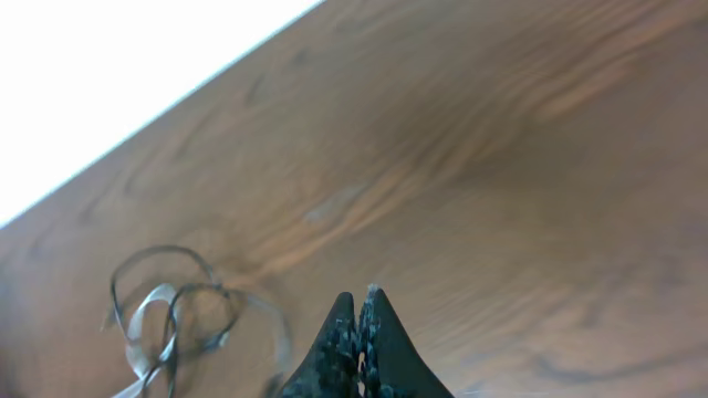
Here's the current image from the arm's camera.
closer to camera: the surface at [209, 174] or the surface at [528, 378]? It's the surface at [528, 378].
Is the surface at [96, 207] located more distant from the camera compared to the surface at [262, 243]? Yes
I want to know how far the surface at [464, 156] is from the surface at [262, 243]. roughly 25.2 cm
